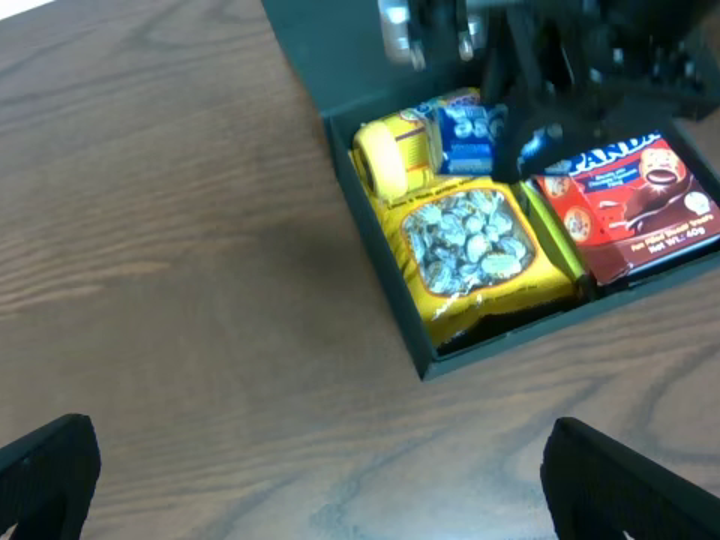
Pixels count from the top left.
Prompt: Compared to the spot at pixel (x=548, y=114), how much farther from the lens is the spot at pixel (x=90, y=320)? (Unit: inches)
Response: 6.8 in

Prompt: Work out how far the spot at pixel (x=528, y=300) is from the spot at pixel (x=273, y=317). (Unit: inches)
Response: 7.2 in

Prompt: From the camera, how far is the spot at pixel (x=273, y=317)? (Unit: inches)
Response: 14.6 in

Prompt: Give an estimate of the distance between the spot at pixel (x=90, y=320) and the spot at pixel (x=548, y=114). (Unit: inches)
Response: 14.2 in

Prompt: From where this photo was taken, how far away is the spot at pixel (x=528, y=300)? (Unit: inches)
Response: 13.3 in

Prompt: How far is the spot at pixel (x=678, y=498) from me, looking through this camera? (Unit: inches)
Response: 2.6 in

